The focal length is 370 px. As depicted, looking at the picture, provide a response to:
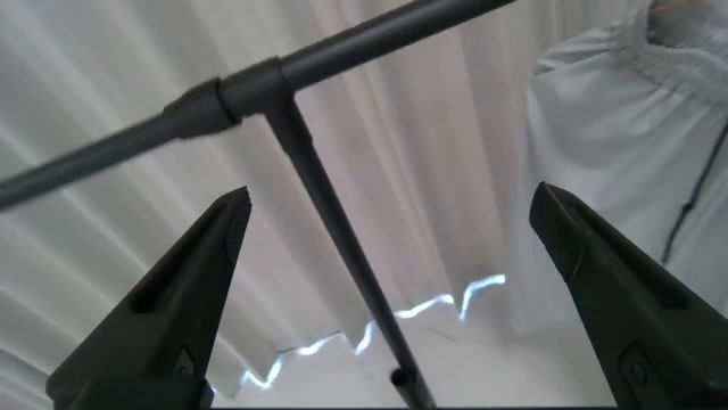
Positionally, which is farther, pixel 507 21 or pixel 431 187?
pixel 431 187

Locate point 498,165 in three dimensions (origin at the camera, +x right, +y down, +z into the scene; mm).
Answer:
(413, -130, 1098)

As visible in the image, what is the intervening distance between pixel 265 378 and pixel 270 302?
350 millimetres

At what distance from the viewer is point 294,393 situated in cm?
135.0

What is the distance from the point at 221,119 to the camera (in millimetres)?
260

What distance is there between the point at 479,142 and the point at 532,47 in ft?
0.90

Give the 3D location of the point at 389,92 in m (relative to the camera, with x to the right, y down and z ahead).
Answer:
(0.072, -0.296, 0.933)

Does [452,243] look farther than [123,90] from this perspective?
Yes

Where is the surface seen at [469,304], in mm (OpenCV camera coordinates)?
(400, 355, 1358)

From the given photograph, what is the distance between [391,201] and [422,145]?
198 millimetres

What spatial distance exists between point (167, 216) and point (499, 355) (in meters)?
1.11

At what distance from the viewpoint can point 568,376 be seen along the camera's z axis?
41.69 inches

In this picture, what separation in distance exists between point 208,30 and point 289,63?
0.62 m

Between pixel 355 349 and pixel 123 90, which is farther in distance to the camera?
pixel 355 349

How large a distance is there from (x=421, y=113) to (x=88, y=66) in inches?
30.08

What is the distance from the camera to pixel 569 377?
1056 mm

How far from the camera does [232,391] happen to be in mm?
1432

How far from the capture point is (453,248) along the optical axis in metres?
1.25

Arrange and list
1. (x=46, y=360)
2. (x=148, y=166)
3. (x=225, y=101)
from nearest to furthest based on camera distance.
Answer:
(x=225, y=101), (x=148, y=166), (x=46, y=360)

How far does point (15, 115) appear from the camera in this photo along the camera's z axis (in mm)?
769

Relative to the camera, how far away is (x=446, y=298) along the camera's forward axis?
4.465 feet

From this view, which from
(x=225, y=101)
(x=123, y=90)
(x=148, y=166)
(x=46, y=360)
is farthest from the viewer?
(x=46, y=360)

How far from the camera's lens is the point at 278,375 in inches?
56.52
